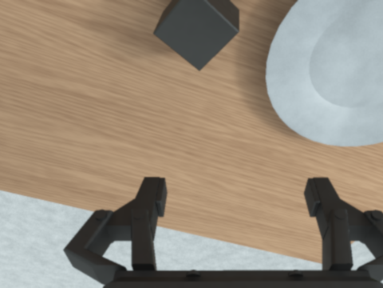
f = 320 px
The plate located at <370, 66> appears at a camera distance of twenty-seven centimetres.
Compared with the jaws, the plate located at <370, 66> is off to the right.
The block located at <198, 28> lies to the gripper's left.
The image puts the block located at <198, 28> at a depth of twenty-two centimetres.
